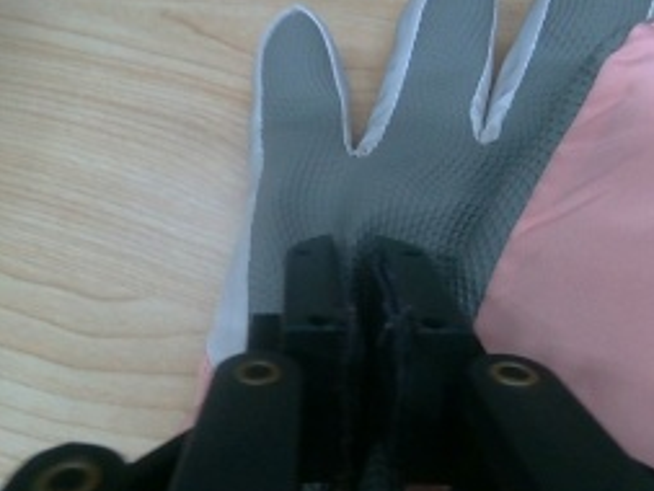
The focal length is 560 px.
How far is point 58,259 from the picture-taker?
152 mm

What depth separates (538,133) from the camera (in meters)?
0.111

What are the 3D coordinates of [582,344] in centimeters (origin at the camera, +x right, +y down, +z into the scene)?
(4.2, 1.6, 9.3)

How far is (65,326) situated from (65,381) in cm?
1.5

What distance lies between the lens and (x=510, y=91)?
0.123 m

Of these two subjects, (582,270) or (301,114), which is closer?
(582,270)

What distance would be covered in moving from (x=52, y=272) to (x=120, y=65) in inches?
2.82

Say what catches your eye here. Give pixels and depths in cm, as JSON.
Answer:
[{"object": "grey-palmed pink glove", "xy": [474, 169], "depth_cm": 11.4}]

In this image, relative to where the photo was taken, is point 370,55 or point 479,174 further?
point 370,55

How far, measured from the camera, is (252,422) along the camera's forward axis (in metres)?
0.061

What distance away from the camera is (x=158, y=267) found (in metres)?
0.147

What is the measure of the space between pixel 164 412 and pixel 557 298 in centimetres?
9.1

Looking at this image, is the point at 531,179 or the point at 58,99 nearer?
the point at 531,179

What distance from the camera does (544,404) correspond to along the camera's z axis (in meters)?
0.067

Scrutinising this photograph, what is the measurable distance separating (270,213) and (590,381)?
63 mm

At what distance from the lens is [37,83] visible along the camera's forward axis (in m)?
0.179

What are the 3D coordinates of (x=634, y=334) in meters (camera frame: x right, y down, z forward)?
(0.049, 0.014, 0.092)

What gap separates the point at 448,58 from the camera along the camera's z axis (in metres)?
0.134
